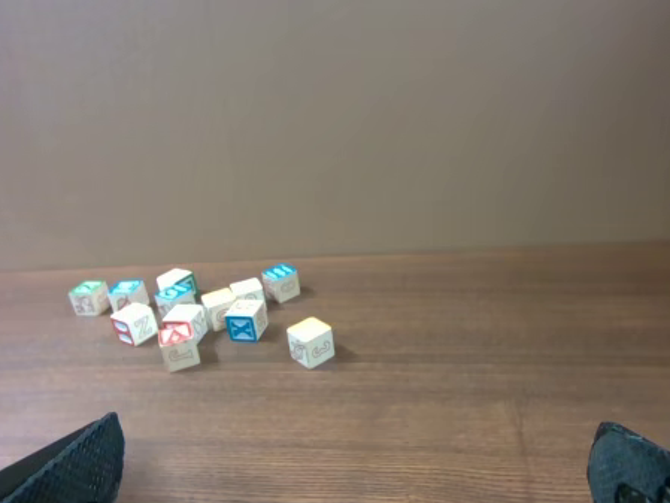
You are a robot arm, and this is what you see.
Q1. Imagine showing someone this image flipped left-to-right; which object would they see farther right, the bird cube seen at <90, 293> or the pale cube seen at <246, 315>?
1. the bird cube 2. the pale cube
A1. 1

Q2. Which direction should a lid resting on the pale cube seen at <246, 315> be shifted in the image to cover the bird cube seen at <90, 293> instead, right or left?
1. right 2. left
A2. 2

